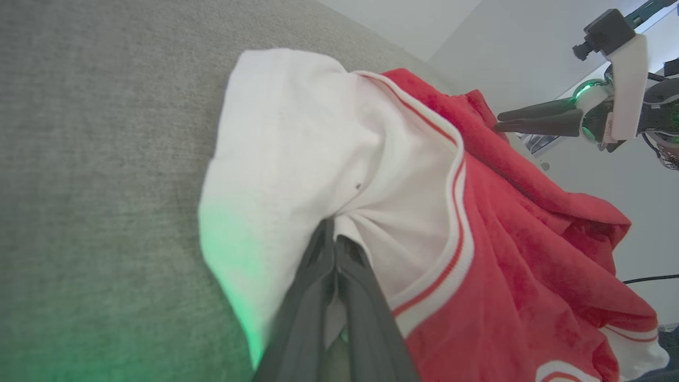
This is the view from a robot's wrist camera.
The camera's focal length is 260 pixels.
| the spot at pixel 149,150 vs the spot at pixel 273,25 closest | spot at pixel 149,150 |
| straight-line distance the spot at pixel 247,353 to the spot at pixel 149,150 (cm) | 6.7 |
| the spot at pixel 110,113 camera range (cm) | 8.0 |
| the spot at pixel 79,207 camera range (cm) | 6.4 |
